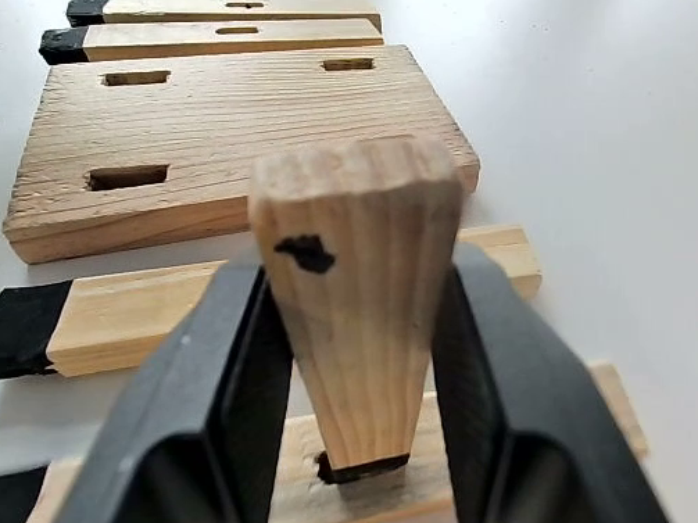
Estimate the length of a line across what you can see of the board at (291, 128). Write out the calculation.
True size ~ 22.6 cm
Endpoints: (19, 168), (443, 106)
Size in the image = sqrt((443 - 19)**2 + (168 - 106)**2) = 429 px
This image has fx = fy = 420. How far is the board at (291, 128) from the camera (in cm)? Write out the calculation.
Depth = focal length * true size / size in the image = 420 * 22.6 / 429 = 22.1 cm
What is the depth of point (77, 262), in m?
0.19
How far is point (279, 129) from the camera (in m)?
0.24
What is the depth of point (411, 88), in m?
0.28
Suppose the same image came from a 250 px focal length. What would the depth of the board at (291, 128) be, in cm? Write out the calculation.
Depth = focal length * true size / size in the image = 250 * 22.6 / 429 = 13.2 cm
